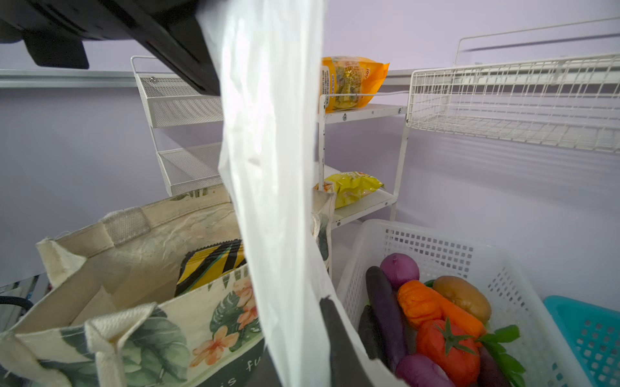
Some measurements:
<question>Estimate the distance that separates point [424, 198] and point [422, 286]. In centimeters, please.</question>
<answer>24.0 cm</answer>
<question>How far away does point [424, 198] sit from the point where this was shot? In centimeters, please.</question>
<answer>54.4 cm</answer>
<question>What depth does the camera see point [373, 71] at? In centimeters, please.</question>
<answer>35.9 cm</answer>
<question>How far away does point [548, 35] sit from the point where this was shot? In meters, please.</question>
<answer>0.327 m</answer>
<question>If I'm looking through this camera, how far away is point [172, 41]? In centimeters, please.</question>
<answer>8.4 cm</answer>
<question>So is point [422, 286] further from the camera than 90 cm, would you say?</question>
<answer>no</answer>
